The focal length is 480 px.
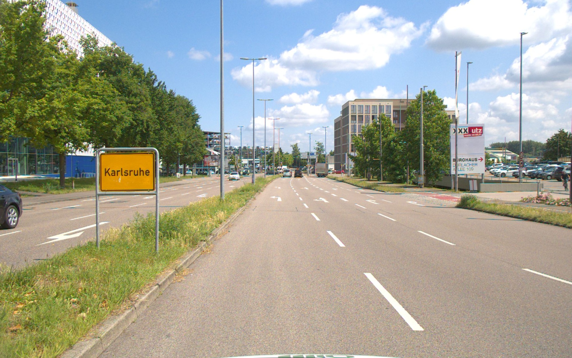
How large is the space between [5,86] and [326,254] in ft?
97.8

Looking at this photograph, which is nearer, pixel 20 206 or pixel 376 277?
pixel 376 277

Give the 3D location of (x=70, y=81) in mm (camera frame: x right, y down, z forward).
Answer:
(-17474, -7114, 38129)

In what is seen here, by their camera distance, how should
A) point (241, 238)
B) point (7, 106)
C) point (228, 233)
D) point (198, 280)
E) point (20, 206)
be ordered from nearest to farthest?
point (198, 280)
point (241, 238)
point (228, 233)
point (20, 206)
point (7, 106)

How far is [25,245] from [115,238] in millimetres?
2636

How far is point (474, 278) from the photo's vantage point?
7.16 meters

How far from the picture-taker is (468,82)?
56.9 meters

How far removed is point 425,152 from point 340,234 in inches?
1583

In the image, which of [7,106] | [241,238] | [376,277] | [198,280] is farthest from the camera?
[7,106]

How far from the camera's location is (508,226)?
1564cm

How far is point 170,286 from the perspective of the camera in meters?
6.17

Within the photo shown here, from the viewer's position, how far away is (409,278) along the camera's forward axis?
6.98 m

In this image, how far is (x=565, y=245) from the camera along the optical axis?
37.1ft

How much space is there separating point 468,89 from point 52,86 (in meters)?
44.6

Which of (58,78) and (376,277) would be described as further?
(58,78)

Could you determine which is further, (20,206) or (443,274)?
(20,206)

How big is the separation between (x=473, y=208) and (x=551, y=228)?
9239mm

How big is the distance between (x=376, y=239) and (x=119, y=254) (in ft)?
21.3

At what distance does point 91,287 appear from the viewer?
5072 millimetres

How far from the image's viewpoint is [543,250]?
34.0ft

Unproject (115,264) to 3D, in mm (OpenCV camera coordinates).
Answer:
(-2143, 1033, 5896)

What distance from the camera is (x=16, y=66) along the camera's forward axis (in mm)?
29873

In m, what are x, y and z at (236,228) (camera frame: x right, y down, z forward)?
(-1.48, 1.38, 13.21)
